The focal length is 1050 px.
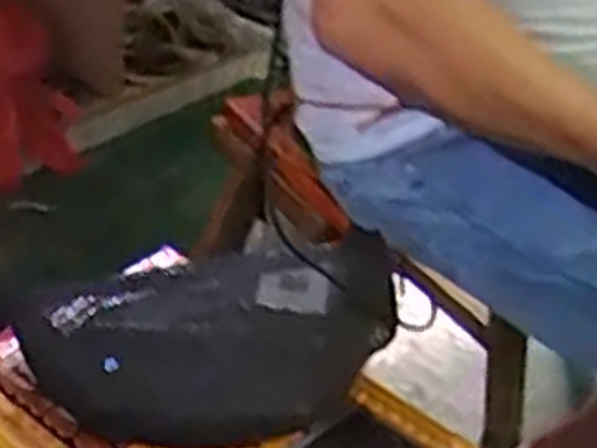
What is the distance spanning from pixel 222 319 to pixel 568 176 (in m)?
0.301

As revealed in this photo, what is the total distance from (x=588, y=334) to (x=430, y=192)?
0.187m

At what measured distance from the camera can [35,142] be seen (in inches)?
68.78

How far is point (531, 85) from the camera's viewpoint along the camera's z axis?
77.8cm

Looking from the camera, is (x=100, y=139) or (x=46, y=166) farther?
(x=100, y=139)

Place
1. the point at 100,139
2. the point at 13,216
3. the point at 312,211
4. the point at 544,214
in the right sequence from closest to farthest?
the point at 544,214 → the point at 312,211 → the point at 13,216 → the point at 100,139

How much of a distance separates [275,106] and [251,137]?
0.060 metres

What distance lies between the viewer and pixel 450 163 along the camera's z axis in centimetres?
93.4

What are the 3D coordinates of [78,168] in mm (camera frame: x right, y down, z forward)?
(-364, -92, 1729)

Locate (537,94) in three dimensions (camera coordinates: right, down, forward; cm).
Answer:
(16.9, -9.1, 77.6)

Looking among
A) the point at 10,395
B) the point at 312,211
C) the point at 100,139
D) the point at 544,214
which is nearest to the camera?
the point at 10,395

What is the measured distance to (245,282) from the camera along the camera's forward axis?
79.0 cm

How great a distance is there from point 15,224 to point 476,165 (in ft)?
3.174

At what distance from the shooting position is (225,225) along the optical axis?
1199mm

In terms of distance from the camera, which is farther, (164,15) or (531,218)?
(164,15)

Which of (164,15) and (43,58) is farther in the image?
(164,15)

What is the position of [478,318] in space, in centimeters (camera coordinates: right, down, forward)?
(23.7, 12.5, 141.2)

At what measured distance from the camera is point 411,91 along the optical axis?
0.804 m

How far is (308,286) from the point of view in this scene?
77.5 centimetres

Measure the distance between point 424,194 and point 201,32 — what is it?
114.8 centimetres

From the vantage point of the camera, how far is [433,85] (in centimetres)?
77.4

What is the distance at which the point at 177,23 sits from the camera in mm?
2064

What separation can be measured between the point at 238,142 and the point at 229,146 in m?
0.019
